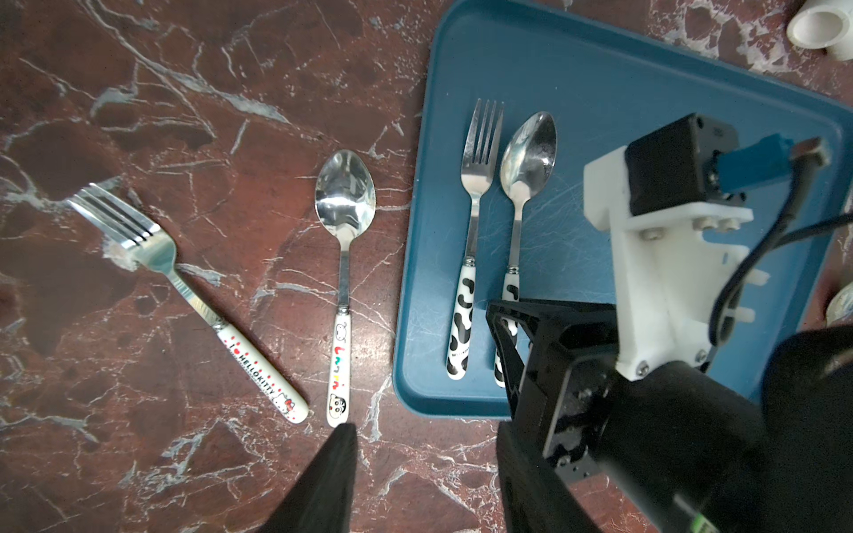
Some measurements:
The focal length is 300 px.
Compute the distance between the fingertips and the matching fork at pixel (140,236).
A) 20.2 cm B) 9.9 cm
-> A
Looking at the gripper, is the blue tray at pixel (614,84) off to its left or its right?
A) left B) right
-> B
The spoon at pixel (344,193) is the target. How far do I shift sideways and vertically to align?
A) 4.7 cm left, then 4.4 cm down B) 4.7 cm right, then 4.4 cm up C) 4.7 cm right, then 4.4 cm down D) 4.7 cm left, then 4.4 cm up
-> D
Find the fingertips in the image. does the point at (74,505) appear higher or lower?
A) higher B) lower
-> B
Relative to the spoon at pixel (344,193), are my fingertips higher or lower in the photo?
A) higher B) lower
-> B
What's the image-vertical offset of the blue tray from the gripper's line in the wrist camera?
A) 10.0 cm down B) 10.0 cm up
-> B
